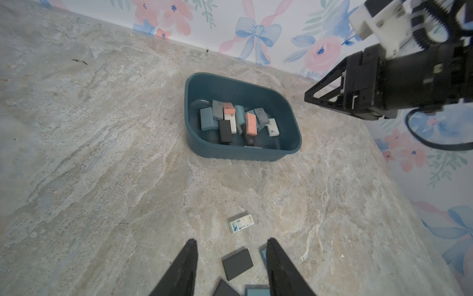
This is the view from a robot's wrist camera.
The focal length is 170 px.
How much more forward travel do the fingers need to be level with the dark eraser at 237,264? 8.9 centimeters
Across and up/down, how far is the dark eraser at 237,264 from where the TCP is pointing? 0.6 centimeters right; 17.0 centimeters down
